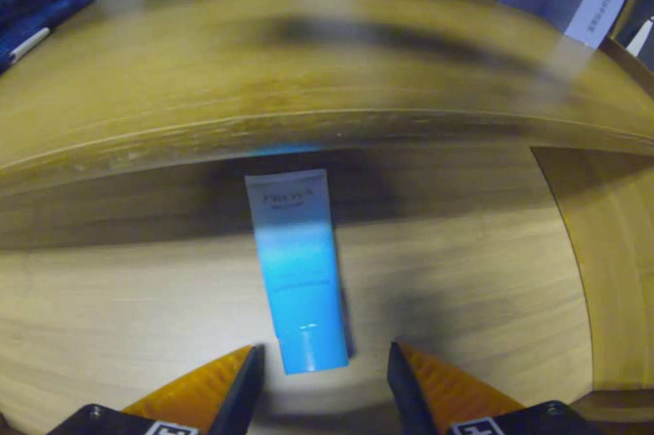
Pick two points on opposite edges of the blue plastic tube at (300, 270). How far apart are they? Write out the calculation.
True size ≈ 3.8 cm
Edges: (262, 276), (338, 265)
Size in pixels = √((338 - 262)² + (276 - 265)²) = 77 px
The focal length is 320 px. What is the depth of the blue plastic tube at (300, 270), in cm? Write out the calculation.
Depth = focal length · true size / size in pixels = 320 · 3.8 / 77 = 15.8 cm
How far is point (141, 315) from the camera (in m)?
0.160
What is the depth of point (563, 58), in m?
0.096
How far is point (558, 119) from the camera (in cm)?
7.3
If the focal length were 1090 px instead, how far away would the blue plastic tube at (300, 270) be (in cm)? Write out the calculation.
Depth = focal length · true size / size in pixels = 1090 · 3.8 / 77 = 53.8 cm
